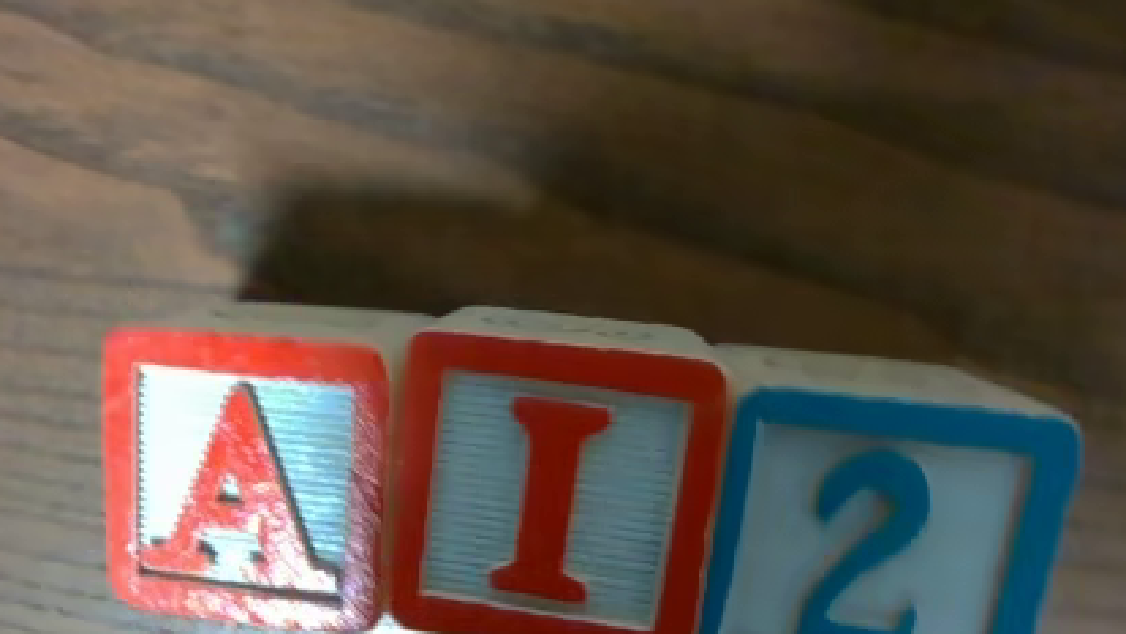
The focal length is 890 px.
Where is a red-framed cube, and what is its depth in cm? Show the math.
Pixel: (564, 409)
Opposite edges: (398, 459), (711, 502)
Apparent span = √((711 − 398)² + (502 − 459)²) = 316 px
Real span ≈ 2.9 cm
Depth = focal length × real span ÷ apparent span = 890 × 2.9 ÷ 316 = 8.2 cm
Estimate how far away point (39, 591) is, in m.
0.13
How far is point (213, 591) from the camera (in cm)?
9.0
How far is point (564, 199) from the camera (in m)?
0.11
